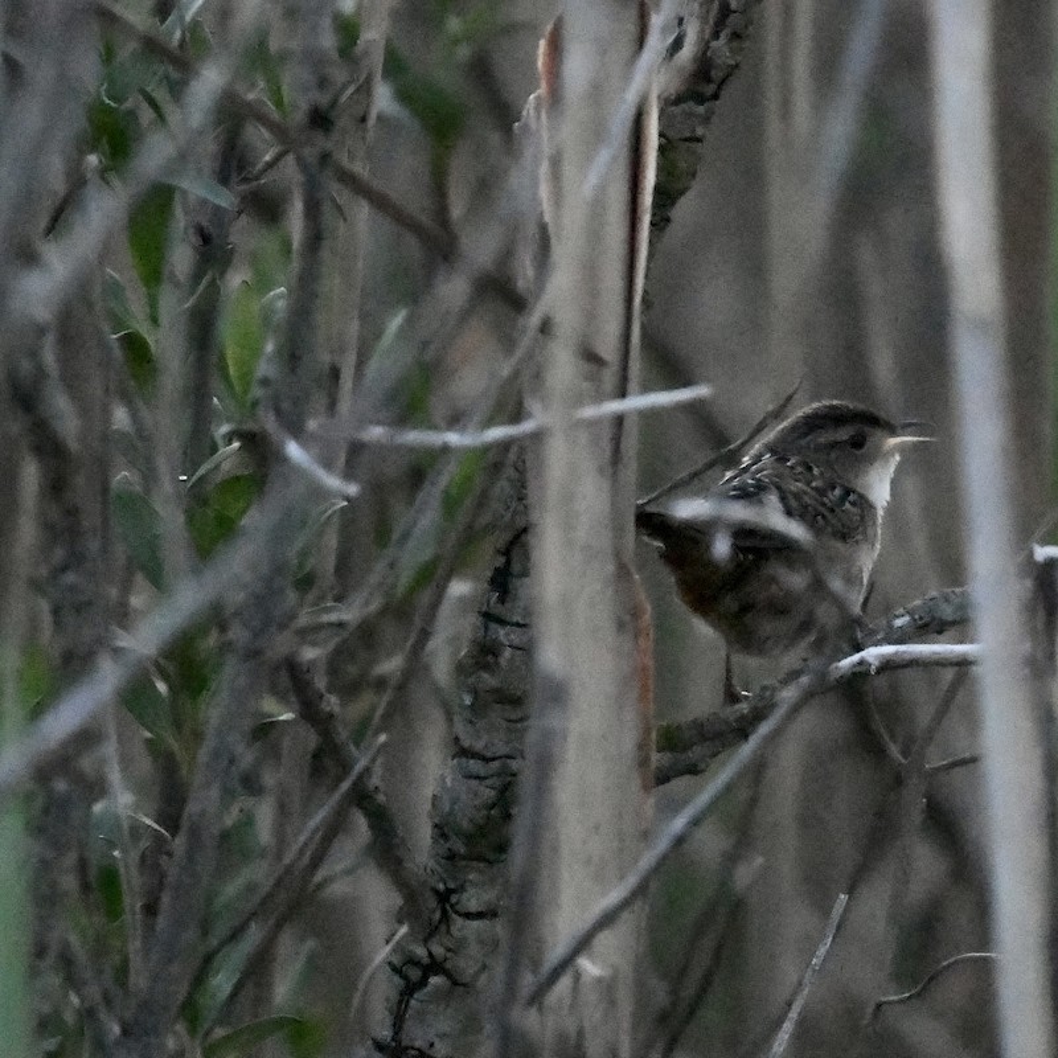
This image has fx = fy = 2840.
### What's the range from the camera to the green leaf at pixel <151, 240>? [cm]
The green leaf at pixel <151, 240> is at a depth of 61.6 centimetres.

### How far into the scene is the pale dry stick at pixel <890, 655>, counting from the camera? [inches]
The range from the camera to the pale dry stick at pixel <890, 655> is 23.3 inches.

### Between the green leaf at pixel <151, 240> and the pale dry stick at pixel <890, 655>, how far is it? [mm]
Between the pale dry stick at pixel <890, 655> and the green leaf at pixel <151, 240>, the distance is 184 millimetres.

